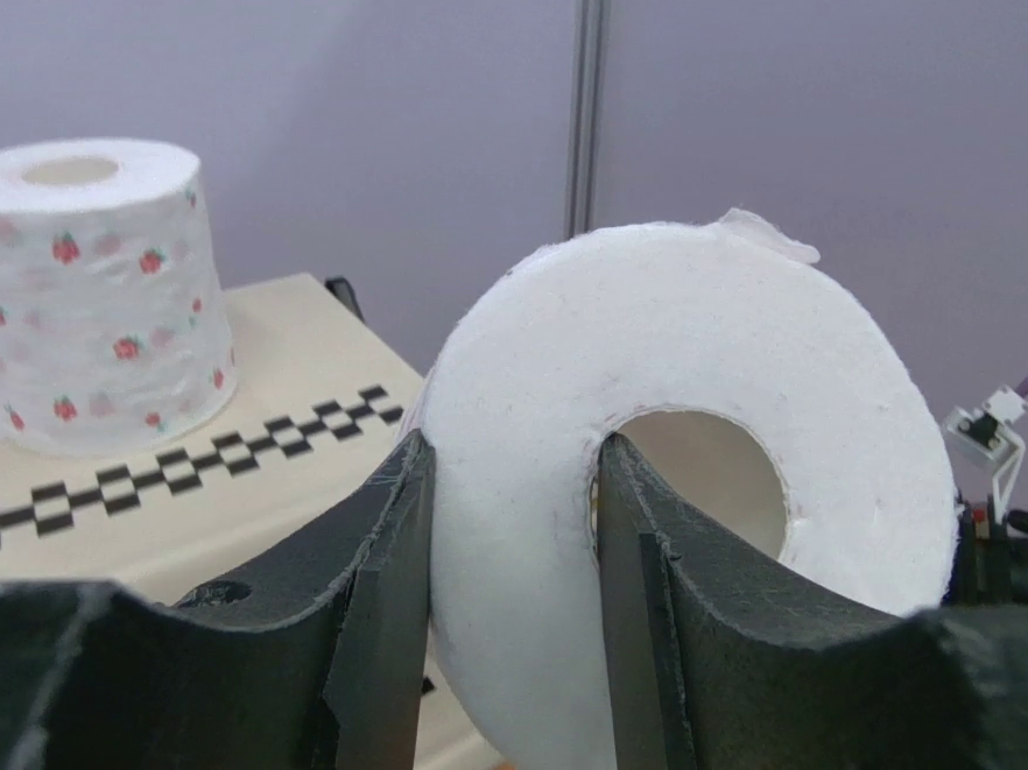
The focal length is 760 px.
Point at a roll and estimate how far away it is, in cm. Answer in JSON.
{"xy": [61, 241], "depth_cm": 28.7}
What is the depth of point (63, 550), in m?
0.279
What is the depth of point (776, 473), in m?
0.138
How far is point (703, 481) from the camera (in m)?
0.145
